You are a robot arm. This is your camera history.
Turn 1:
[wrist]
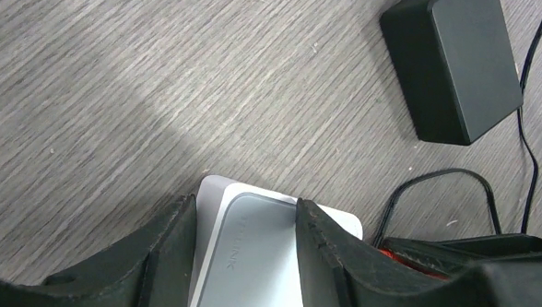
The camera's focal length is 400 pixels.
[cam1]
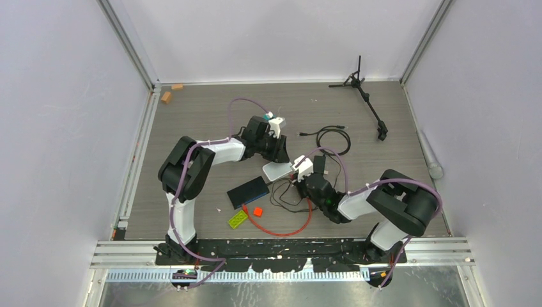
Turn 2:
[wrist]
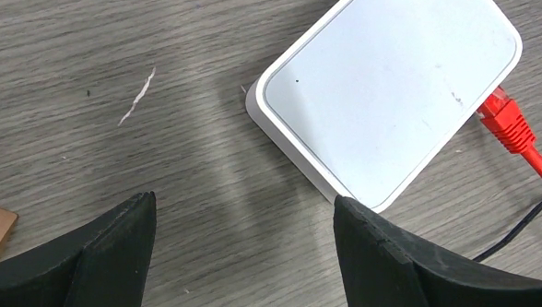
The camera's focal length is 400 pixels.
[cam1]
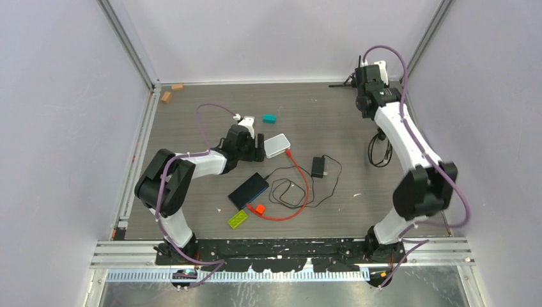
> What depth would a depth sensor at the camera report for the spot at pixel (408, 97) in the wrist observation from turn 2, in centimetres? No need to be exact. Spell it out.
Fifteen centimetres.
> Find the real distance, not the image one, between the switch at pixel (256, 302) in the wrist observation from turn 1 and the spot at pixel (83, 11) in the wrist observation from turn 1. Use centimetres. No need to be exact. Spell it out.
Twelve centimetres.
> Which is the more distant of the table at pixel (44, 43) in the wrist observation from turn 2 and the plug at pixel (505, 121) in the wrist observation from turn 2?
The plug.
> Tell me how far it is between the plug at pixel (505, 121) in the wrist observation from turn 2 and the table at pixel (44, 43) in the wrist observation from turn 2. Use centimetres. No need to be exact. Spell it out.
Nineteen centimetres.
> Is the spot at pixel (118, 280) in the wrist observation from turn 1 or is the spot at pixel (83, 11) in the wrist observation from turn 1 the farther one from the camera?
The spot at pixel (83, 11) in the wrist observation from turn 1.
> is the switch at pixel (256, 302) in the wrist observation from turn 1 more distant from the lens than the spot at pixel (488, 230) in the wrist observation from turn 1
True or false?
False.
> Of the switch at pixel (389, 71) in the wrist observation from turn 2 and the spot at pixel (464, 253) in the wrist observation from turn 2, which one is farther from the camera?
The spot at pixel (464, 253) in the wrist observation from turn 2.
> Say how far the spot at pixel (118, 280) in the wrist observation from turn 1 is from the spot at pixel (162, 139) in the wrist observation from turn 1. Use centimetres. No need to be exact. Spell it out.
Eight centimetres.
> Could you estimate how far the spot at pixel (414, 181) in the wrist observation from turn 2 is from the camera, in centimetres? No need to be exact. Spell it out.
Nineteen centimetres.
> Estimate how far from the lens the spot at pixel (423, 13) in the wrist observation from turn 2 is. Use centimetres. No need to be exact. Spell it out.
Sixteen centimetres.
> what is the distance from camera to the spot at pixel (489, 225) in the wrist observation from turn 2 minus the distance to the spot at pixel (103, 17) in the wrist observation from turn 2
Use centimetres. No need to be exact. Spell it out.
Five centimetres.
